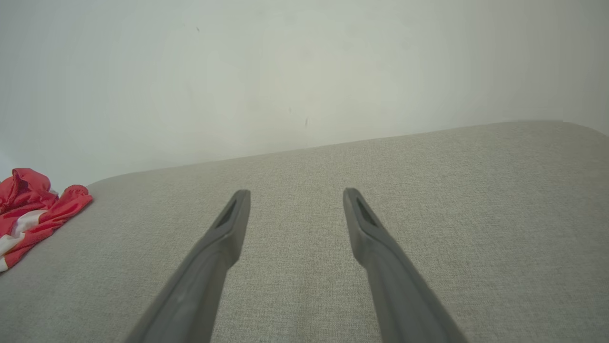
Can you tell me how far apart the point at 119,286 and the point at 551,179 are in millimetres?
476

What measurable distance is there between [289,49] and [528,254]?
512mm

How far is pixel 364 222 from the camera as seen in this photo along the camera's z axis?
8.7 centimetres

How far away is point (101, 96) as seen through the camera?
0.609 m

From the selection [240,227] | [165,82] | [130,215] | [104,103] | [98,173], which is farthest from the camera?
[98,173]

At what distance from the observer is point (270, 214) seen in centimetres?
28.1

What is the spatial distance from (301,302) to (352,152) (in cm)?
25.8

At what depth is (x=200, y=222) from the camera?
0.979ft

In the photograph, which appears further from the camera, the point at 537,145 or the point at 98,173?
the point at 98,173

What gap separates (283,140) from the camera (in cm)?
60.0

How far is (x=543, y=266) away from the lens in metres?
0.166

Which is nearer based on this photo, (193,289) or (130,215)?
(193,289)

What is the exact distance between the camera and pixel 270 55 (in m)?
0.497

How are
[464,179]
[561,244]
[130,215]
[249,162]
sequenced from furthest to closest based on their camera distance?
[249,162]
[130,215]
[464,179]
[561,244]

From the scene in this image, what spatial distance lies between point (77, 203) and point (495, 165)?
2.200 feet

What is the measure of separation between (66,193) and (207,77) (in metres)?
0.375

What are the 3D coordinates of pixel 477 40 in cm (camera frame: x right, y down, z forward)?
(32.8, -28.5, 42.4)

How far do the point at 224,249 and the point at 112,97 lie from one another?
76.9cm

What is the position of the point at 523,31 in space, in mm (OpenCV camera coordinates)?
(403, -294, 402)

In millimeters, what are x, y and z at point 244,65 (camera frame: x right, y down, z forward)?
(-137, -281, 514)

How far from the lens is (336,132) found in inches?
22.36

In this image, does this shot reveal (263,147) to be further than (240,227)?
Yes

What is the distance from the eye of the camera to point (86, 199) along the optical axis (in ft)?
1.418
